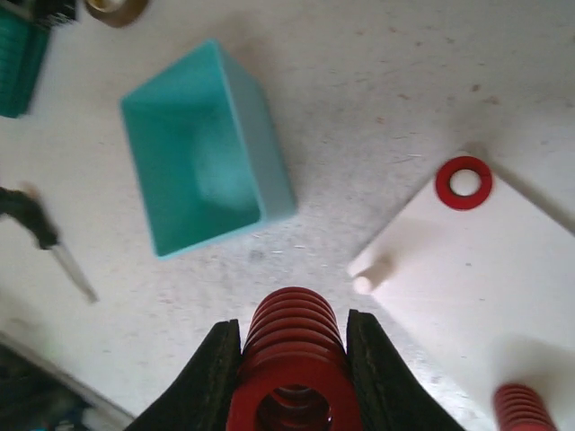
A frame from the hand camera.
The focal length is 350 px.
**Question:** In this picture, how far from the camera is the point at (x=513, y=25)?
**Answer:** It's 236 mm away.

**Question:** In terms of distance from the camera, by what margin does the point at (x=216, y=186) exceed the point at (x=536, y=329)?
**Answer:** Around 117 mm deeper.

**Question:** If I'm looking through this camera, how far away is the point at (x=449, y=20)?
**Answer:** I'd estimate 253 mm.

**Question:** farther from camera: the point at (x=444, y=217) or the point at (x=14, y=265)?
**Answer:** The point at (x=14, y=265) is more distant.

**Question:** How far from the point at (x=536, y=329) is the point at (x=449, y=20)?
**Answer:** Estimated: 221 mm.

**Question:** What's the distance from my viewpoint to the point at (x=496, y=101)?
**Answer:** It's 241 mm away.

